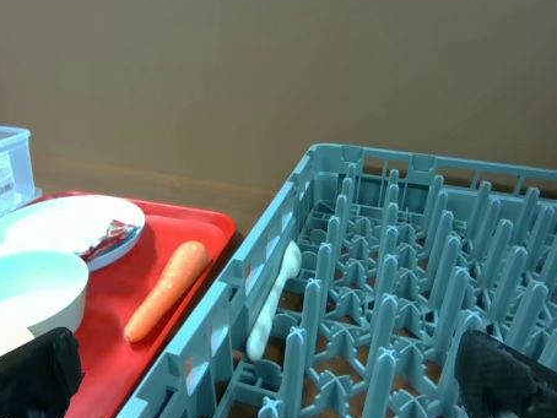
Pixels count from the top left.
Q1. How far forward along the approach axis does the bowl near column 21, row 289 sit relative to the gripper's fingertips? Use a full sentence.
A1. The along-axis distance from the fingertips to the bowl near column 21, row 289 works out to 9.2in.

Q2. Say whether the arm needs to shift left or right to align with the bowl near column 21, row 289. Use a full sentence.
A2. Horizontally, the bowl near column 21, row 289 is offset from the gripper to the left.

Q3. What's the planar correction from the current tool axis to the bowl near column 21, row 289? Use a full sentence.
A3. It's 9.3in to the left and 6.3in down in the gripper's frame.

